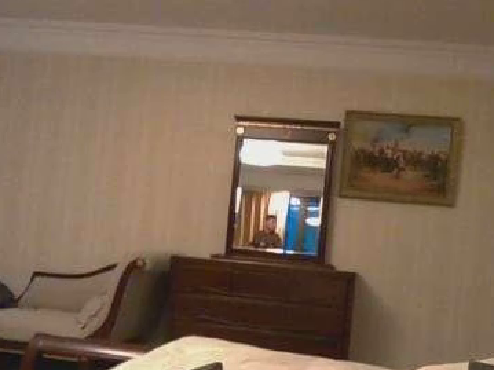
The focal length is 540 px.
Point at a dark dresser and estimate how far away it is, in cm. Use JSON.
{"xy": [292, 307], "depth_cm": 322.1}
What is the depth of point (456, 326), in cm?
358.8
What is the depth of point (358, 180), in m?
3.66
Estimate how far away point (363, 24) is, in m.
3.42
